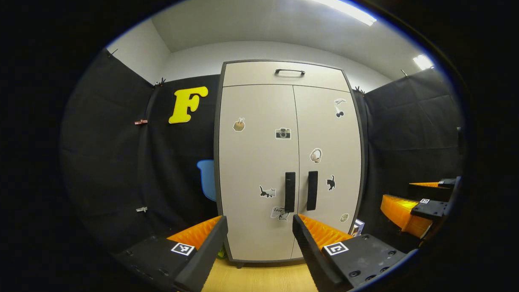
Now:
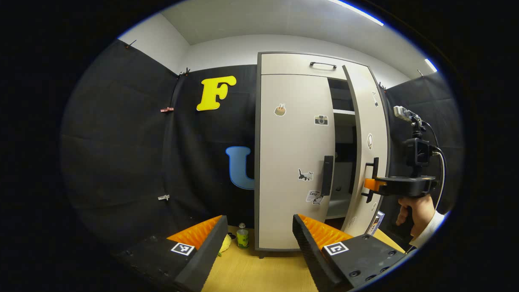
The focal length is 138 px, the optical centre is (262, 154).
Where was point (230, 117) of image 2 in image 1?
[201, 129]
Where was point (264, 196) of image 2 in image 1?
[227, 212]
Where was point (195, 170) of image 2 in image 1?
[169, 183]
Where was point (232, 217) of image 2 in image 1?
hidden
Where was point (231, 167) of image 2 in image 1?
[203, 181]
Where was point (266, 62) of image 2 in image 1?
[229, 72]
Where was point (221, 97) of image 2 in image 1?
[192, 109]
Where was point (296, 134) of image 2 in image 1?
[256, 149]
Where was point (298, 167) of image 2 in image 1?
[260, 184]
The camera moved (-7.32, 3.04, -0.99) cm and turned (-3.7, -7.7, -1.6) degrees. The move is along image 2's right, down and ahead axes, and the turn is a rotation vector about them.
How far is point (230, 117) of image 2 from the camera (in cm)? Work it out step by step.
Same point in image 1: (201, 129)
Lens distortion: too large to triangulate
Depth by eye ~ 85.7 cm
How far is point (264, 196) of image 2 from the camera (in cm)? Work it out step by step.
Same point in image 1: (227, 212)
Lens distortion: too large to triangulate
Depth by eye ~ 46.3 cm
